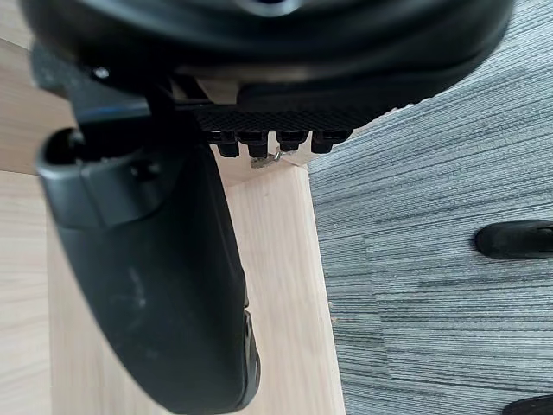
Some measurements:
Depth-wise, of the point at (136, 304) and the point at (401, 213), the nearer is the point at (136, 304).
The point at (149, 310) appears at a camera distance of six centimetres.
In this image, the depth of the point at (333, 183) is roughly sixty-six centimetres.
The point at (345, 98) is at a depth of six centimetres.
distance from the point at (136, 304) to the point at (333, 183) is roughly sixty-three centimetres
